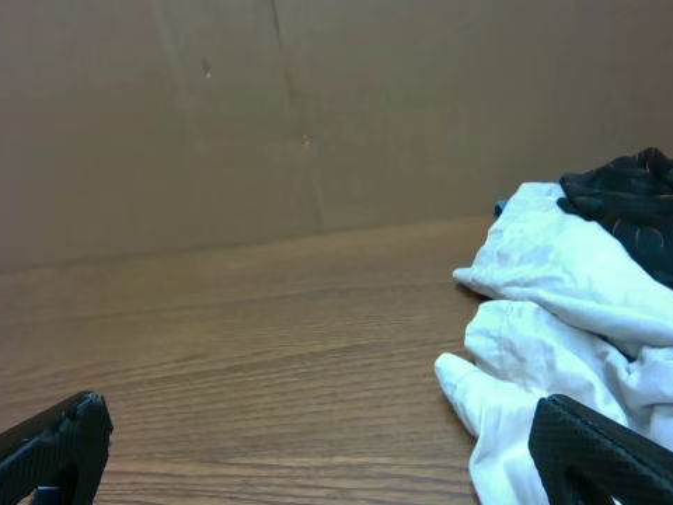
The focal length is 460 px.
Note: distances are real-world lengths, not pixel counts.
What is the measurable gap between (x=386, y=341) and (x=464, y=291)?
106 mm

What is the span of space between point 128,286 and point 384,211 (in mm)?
361

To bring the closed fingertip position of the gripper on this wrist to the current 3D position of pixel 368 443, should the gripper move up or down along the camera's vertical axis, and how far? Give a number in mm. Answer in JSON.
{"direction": "down", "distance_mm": 97}

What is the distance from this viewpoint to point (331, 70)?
545 mm

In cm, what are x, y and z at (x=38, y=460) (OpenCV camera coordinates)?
(-4.8, 3.3, 7.1)

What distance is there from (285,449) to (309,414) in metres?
0.034

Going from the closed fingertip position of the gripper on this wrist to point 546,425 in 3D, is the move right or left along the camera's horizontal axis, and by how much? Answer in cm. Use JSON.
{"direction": "right", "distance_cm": 4.5}

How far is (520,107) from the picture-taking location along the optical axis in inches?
21.52

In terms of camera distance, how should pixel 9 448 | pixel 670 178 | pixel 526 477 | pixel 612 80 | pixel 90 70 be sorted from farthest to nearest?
pixel 90 70, pixel 612 80, pixel 670 178, pixel 526 477, pixel 9 448

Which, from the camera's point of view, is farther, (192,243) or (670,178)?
(192,243)

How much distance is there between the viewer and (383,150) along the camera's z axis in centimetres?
58.4

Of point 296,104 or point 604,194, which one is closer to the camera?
point 604,194

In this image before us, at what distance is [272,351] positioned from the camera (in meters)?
0.424

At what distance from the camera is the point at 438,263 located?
1.704 ft

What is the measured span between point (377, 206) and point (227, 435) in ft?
1.217

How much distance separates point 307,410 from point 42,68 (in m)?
0.554

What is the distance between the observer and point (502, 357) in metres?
0.329

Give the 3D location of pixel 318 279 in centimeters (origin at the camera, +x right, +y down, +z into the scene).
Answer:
(-2.1, 3.2, 53.2)

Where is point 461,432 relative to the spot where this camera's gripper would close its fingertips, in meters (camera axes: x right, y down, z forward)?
(0.088, 0.087, 0.214)

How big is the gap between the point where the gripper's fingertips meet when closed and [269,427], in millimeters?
269

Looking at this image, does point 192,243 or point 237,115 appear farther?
point 192,243

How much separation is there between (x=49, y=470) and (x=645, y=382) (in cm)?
28.2

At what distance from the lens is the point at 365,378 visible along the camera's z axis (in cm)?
37.2

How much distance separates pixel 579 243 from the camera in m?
0.388

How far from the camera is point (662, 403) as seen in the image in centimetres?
24.2

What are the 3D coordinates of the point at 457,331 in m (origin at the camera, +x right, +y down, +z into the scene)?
(0.107, 0.070, 0.406)

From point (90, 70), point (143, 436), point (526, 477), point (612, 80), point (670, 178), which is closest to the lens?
point (526, 477)
